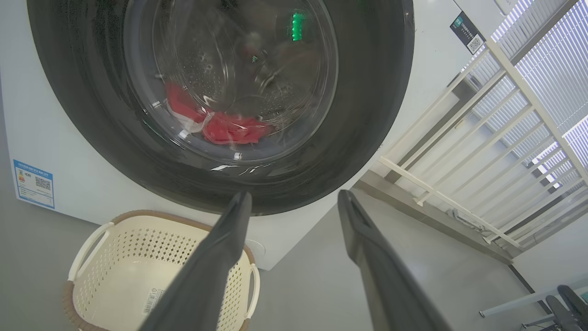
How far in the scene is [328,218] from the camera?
99.9 centimetres

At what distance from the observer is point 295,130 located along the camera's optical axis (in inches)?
15.67

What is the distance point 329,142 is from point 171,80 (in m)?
0.29

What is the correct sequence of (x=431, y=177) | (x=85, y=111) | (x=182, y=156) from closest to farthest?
1. (x=85, y=111)
2. (x=182, y=156)
3. (x=431, y=177)

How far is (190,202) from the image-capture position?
0.38 meters

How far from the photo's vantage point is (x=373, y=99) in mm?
314

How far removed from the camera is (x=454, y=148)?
1.49 meters

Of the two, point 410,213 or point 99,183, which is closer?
point 99,183

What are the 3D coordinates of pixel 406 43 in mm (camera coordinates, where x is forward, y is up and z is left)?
(267, 140, -135)

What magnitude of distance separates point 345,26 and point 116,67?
30.8cm

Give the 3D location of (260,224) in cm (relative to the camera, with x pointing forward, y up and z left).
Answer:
(50.0, -14.6, 7.8)

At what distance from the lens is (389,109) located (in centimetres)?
31.5

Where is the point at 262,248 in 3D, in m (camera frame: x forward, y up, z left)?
(0.551, -0.221, 0.079)

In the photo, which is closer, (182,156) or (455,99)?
(182,156)

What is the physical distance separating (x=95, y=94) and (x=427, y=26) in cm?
46.3

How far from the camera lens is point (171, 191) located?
1.211 feet

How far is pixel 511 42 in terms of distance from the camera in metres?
1.12

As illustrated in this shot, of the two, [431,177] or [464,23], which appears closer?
[464,23]

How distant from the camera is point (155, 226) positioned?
1.473 ft

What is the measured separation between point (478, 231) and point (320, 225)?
6.136ft

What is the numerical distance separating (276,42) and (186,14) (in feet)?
0.46

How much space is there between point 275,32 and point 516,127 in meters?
1.81

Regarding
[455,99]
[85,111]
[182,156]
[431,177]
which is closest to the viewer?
[85,111]
